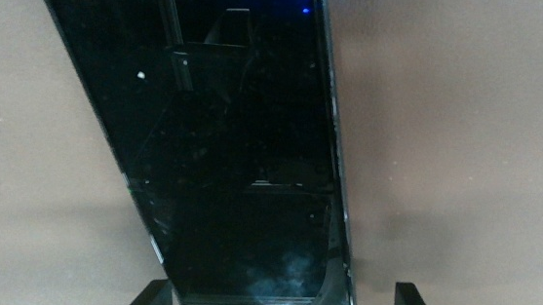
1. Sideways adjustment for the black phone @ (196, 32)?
Left 0.019 metres
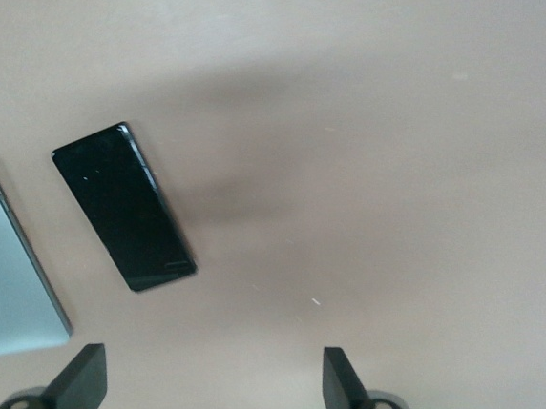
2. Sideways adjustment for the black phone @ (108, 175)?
Left 0.108 metres
